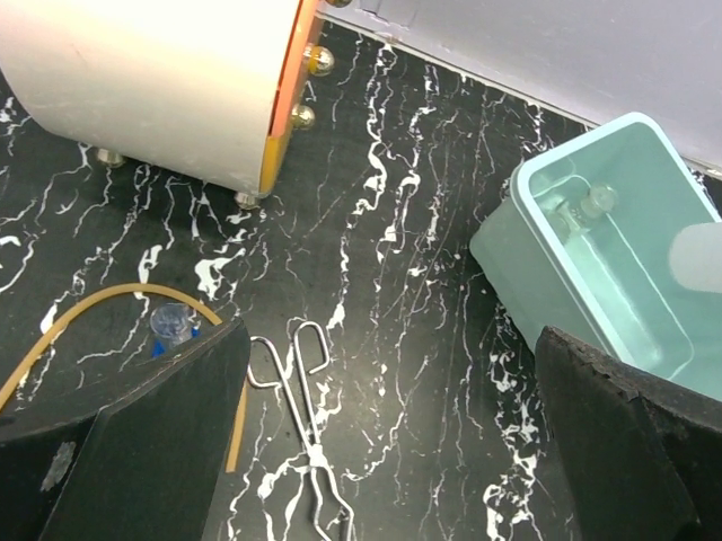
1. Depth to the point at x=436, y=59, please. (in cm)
That's 62.3 centimeters.
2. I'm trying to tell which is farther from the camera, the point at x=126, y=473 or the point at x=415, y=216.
That's the point at x=415, y=216.
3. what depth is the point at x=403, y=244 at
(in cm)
Maybe 52.6 centimeters.
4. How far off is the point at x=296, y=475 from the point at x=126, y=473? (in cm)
Close to 37.1 centimeters.
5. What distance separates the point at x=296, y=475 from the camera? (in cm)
Maybe 42.8 centimeters.
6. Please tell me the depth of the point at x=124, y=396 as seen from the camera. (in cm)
About 9.0 centimeters.
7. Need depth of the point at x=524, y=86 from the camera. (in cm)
64.5 centimeters, roughly.
